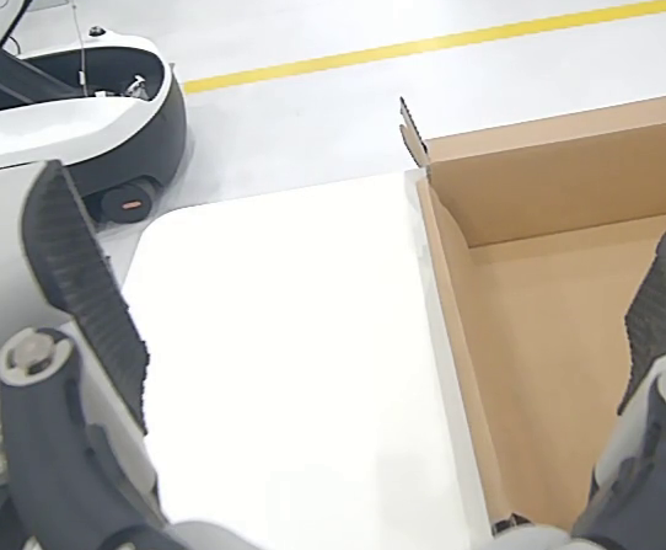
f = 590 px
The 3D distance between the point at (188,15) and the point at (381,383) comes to 2.51m.
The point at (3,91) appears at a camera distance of 1.48m.
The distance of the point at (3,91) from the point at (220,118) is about 0.63m.
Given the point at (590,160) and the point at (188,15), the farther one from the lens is the point at (188,15).
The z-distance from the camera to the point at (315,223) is 0.46m.
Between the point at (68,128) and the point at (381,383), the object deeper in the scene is the point at (68,128).
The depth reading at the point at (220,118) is 1.88m.
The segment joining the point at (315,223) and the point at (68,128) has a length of 1.15m.
